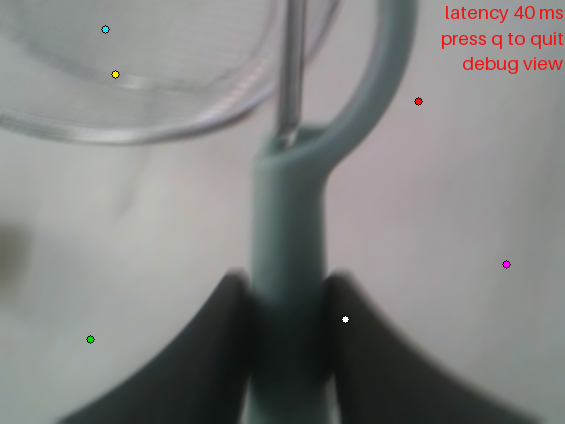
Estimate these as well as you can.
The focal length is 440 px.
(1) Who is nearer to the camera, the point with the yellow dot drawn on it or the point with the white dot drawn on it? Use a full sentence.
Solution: Of the point with the white dot drawn on it and the point with the yellow dot drawn on it, the one nearer the lens is the point with the white dot drawn on it.
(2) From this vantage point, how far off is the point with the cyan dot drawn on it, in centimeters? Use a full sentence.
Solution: Looking through the camera, the point with the cyan dot drawn on it is about 28.5 centimetres away.
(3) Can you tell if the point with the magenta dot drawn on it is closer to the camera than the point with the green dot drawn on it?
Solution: Yes.
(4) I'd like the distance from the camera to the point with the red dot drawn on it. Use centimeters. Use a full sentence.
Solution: From the lens, the point with the red dot drawn on it is about 25.7 centimetres away.
